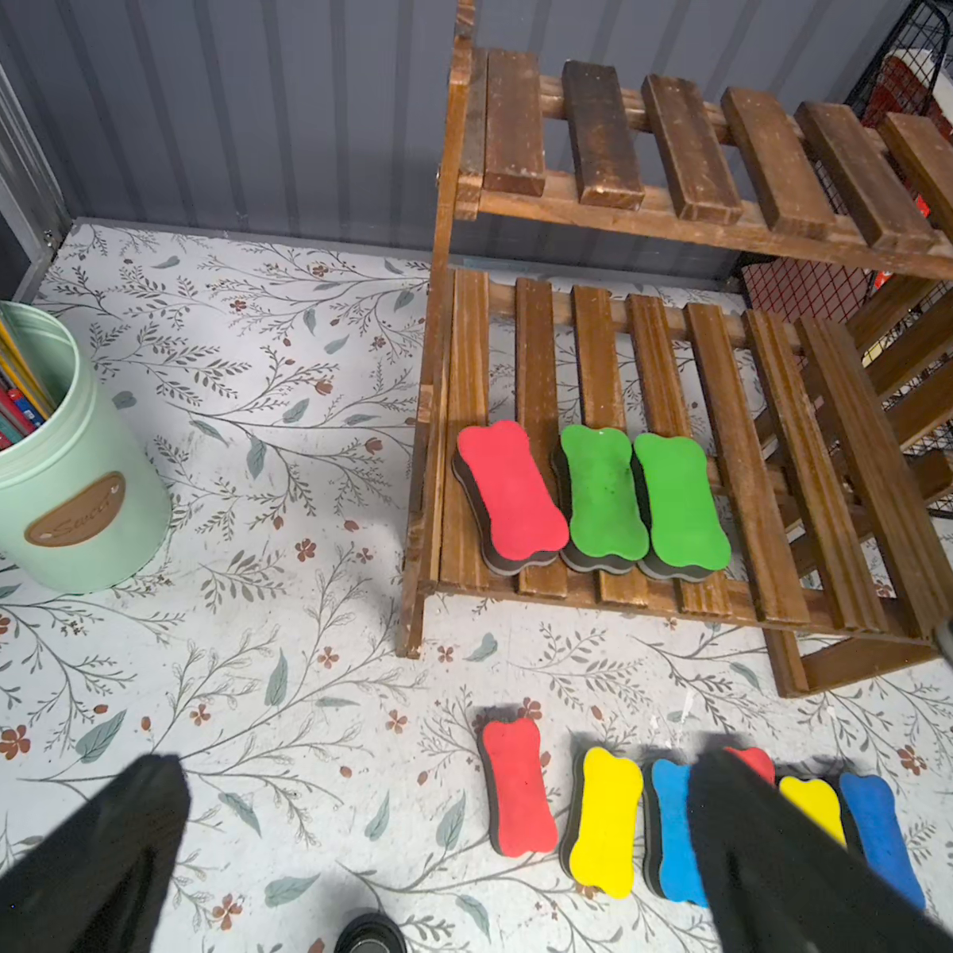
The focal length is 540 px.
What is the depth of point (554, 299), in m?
0.36
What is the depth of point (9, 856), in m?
0.30
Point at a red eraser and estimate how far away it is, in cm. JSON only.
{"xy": [511, 739], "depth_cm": 34.2}
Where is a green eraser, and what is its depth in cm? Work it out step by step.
Pixel: (691, 544)
Edge pixels: (678, 436), (687, 580)
Size in the image = sqrt((687 - 678)^2 + (580 - 436)^2) = 144 px
Physical size: about 7.2 cm
Depth = focal length * physical size / size in the image = 540 * 7.2 / 144 = 27.0 cm
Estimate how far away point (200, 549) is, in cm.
40.3
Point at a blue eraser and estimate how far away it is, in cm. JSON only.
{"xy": [866, 792], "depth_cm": 34.7}
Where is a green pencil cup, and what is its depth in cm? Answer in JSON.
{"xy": [66, 501], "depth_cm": 30.0}
